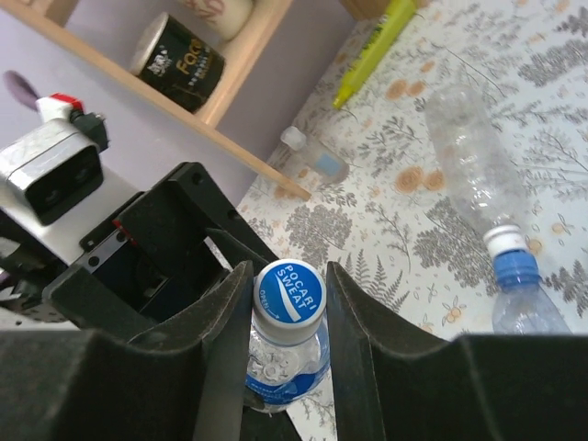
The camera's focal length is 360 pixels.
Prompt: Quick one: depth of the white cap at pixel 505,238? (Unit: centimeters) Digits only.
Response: 30.9

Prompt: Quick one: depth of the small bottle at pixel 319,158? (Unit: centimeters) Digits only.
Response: 53.5

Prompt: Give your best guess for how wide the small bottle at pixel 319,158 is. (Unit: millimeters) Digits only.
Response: 36

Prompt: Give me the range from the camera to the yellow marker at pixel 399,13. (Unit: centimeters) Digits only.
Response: 60.5

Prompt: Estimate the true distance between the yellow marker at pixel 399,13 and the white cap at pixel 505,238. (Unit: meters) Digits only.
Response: 0.473

